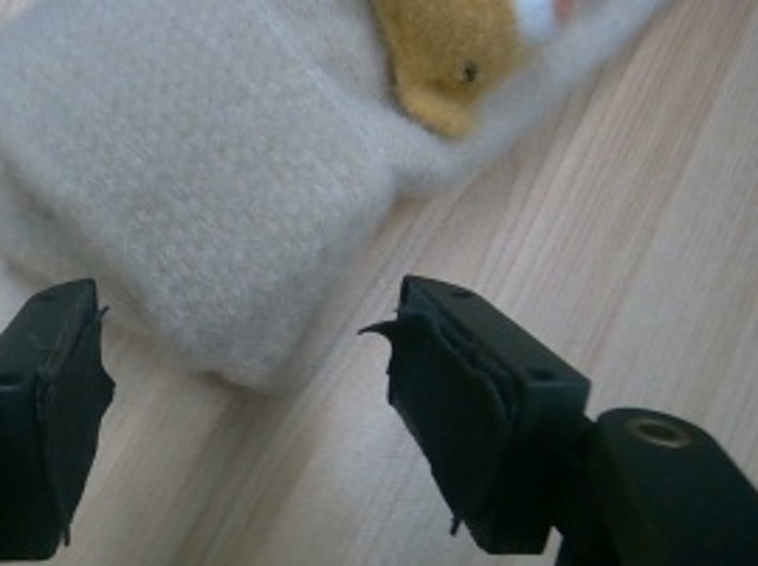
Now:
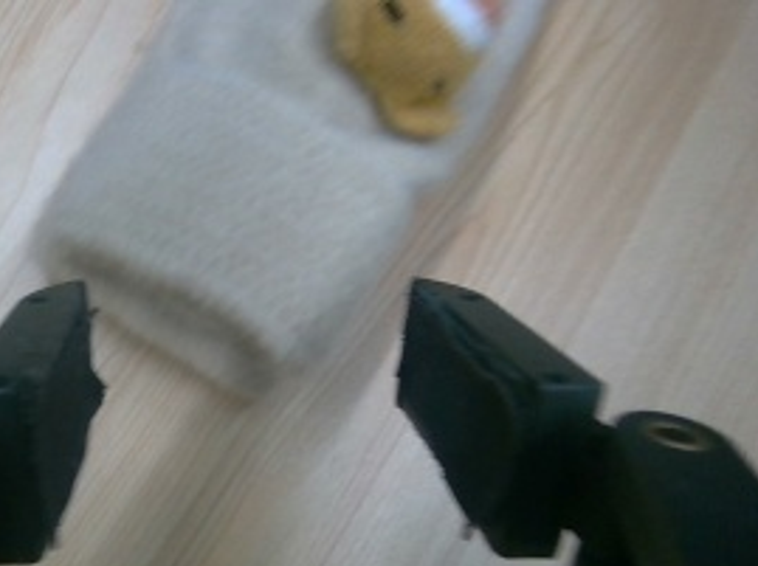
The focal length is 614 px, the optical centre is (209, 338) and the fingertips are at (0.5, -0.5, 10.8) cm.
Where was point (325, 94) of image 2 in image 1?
[328, 27]
